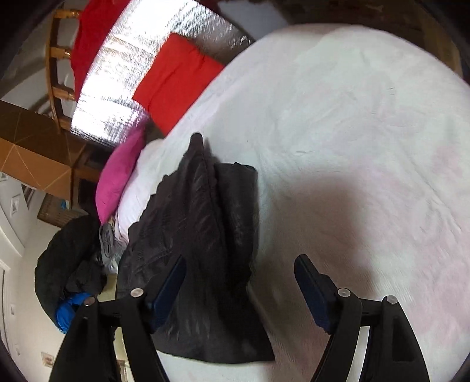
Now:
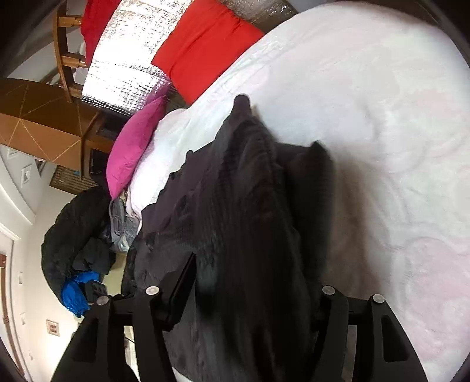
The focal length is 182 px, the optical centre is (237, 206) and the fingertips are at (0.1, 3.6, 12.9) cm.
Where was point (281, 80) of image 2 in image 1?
[227, 108]
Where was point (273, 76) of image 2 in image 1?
[221, 107]
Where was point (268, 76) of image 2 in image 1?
[218, 107]
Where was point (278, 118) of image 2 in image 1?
[221, 145]
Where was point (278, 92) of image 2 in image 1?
[223, 122]
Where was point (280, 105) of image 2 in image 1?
[223, 134]
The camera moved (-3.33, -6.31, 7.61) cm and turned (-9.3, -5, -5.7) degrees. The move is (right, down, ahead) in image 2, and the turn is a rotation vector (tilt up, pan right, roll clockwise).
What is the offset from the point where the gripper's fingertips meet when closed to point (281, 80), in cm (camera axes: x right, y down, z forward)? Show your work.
Same point in image 1: (227, 108)
Lens distortion: too large to triangulate
Depth: about 19.6 cm
Right of the camera: about 6.0 cm
Down from the camera: about -17.1 cm
Offset = (right, down, depth) - fingertips = (6.0, -17.1, 19.6) - (0.1, 3.6, 12.9) = (5.9, -20.7, 6.7) cm
Would closing now pinch that exact spot? no
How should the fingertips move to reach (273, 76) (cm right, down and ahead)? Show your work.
Same point in image 1: (221, 107)
Lens distortion: too large to triangulate
Depth: about 21.1 cm
Right of the camera: about 5.2 cm
Down from the camera: about -19.0 cm
Offset = (right, down, depth) - fingertips = (5.2, -19.0, 21.1) - (0.1, 3.6, 12.9) = (5.1, -22.6, 8.2) cm
Would closing now pinch that exact spot? no
